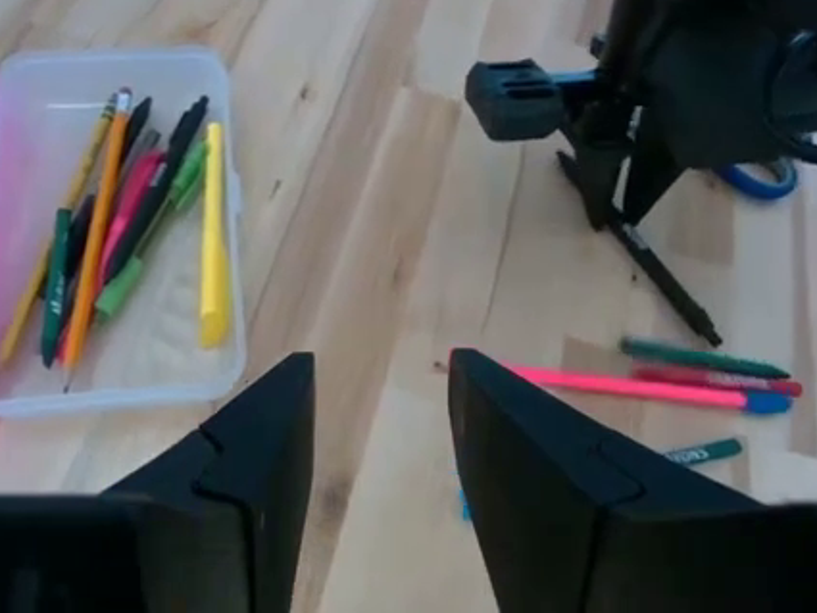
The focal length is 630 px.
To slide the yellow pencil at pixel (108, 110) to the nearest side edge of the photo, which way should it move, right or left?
left
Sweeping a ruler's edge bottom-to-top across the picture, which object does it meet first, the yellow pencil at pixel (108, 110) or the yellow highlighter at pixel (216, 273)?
the yellow highlighter
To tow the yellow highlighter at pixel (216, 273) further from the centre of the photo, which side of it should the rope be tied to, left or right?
left
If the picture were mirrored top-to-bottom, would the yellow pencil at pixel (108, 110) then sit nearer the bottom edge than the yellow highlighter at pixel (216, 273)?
yes
